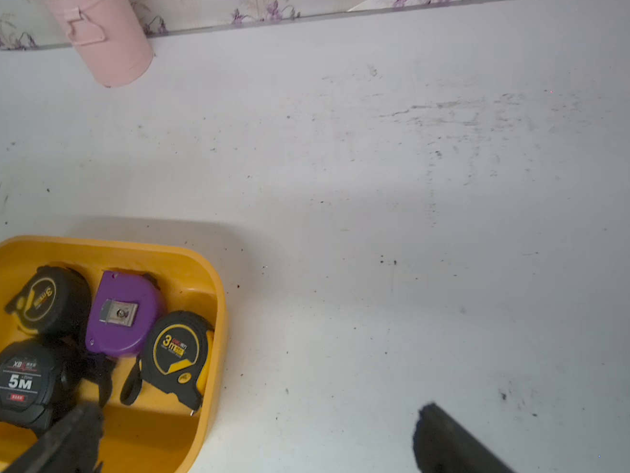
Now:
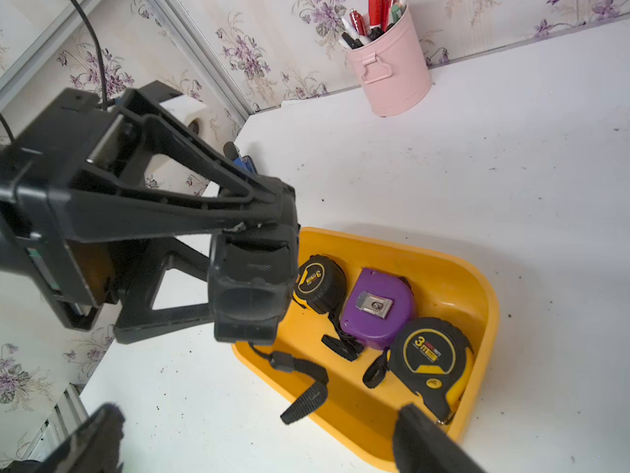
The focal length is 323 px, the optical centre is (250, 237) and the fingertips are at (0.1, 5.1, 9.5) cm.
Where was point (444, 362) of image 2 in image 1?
[190, 353]
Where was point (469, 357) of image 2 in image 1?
[209, 340]
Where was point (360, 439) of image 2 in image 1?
[125, 465]
